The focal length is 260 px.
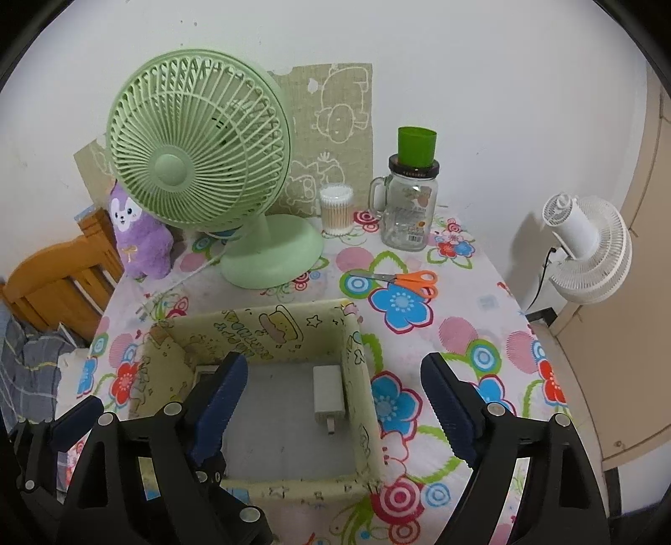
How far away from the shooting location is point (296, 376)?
0.26 metres

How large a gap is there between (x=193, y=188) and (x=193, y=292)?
216mm

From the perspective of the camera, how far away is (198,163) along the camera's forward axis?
18.5 centimetres

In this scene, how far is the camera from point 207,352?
0.24 m

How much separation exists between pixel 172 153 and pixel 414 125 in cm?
39.4

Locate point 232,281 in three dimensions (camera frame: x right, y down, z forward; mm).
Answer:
(-156, -9, 376)

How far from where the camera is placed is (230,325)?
218 millimetres

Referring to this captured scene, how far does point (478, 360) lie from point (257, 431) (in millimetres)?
259

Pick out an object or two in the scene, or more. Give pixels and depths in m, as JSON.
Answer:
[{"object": "fan", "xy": [201, 168], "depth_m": 0.188}, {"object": "flowered worktop", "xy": [482, 336], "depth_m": 0.284}, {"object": "charger", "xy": [329, 394], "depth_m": 0.211}, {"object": "scissors", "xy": [409, 280], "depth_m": 0.357}]

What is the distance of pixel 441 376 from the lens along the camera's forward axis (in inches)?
3.60

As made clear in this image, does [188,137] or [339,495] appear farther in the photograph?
[188,137]

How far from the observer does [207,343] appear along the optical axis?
0.23 m

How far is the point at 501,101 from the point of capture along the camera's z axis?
332mm

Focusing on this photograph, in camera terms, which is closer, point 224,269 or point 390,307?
point 390,307

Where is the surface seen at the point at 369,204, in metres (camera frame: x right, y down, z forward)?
(0.069, -0.159, 0.479)

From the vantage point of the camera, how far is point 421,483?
0.595 ft

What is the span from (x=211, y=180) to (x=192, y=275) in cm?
25.0
